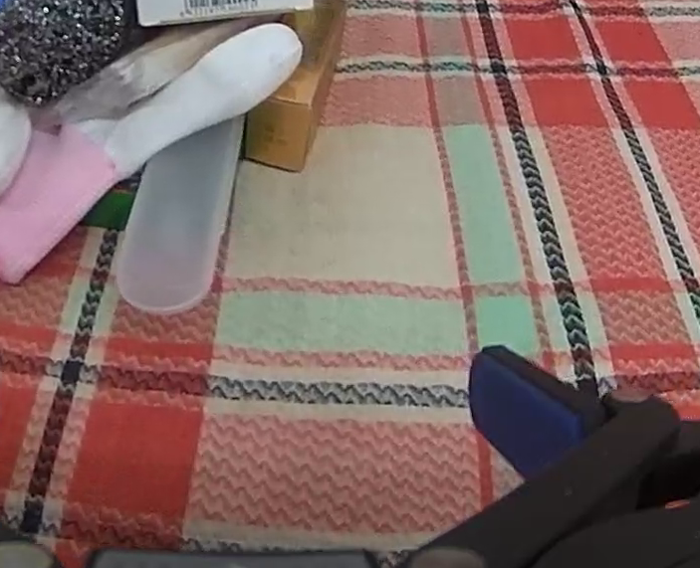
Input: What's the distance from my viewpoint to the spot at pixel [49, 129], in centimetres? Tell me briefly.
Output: I'd say 23.6 cm.
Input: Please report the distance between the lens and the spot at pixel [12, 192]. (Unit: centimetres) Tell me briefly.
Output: Somewhere near 22.4 cm.
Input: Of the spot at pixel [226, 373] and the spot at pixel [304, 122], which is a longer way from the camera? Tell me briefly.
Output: That's the spot at pixel [304, 122].
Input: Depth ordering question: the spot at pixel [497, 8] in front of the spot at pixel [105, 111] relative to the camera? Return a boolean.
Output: false
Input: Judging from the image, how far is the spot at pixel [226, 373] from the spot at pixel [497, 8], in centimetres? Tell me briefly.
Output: ~23.8 cm
